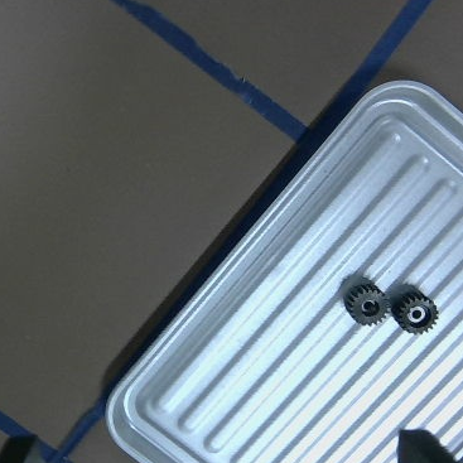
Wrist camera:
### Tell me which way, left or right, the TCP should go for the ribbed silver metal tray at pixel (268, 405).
right

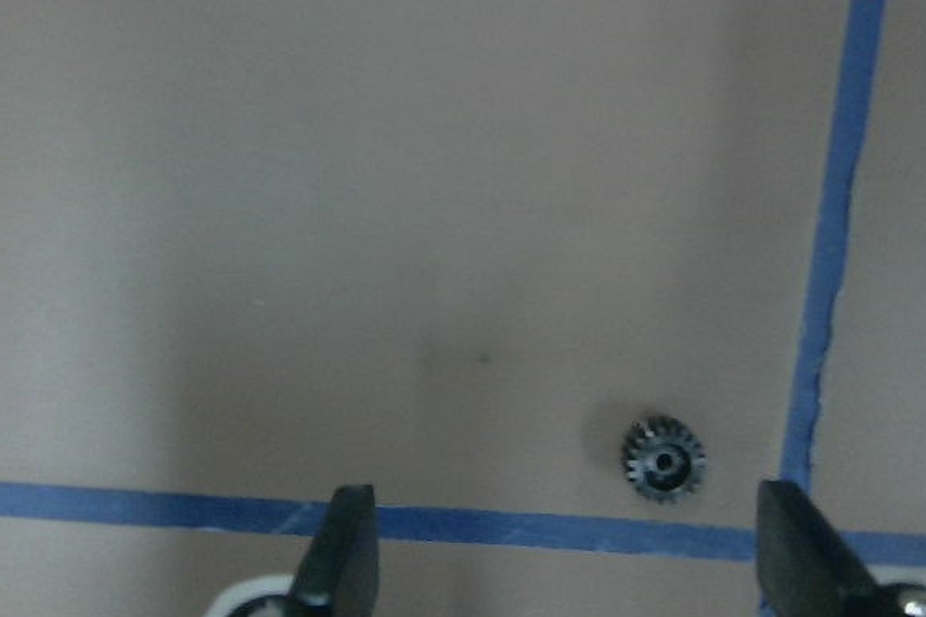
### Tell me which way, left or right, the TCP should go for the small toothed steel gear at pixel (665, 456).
right

